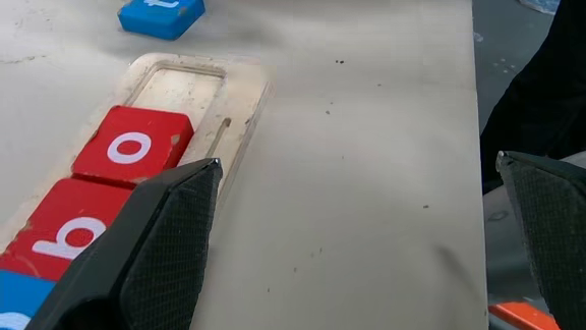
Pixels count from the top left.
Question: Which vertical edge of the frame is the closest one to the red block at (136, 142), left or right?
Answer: left

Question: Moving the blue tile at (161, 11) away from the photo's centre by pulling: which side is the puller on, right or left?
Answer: left

